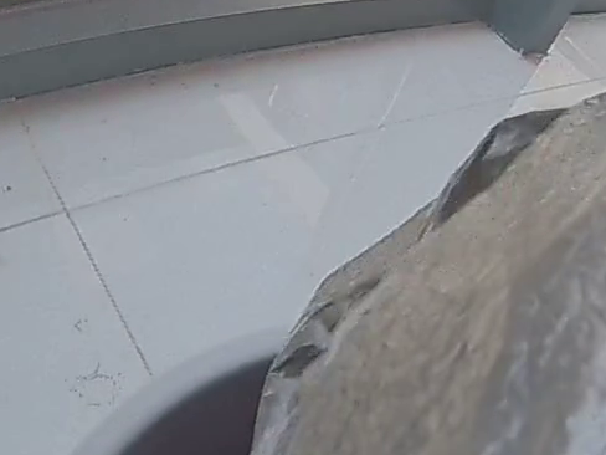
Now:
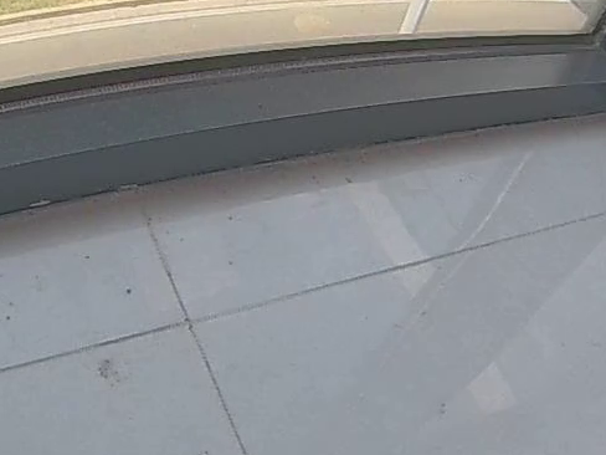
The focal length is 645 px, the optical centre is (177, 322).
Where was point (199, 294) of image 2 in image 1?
[74, 186]
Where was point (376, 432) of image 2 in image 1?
[247, 295]
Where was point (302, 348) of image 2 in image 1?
[173, 227]
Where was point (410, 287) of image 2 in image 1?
[276, 172]
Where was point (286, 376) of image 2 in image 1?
[158, 251]
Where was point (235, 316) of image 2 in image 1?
[109, 203]
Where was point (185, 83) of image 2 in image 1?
[56, 5]
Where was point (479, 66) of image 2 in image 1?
out of view
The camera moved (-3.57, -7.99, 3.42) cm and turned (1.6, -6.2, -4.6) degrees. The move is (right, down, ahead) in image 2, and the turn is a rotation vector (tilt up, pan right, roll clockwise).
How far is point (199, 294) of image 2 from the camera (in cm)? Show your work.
Same point in image 1: (74, 186)
Lens distortion: small
Without the rotation = (74, 186) rotated by (-1.6, 6.2, 4.6) degrees = (155, 201)
Disparity in y = 201 - 294 = -93 px
Pixels from centre = 201 - 322 = -121 px
Depth = (focal length · move down - pixels from centre · move ahead) / disparity = (645 · (-7.99) - (-121) · 3.42) / (-93) = (-5153.55 - (-413.82)) / (-93) = -4739.73 / (-93) = 51.0 cm
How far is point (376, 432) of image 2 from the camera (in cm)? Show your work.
Same point in image 1: (247, 295)
Lens distortion: too large to triangulate
Depth ≈ 45.3 cm
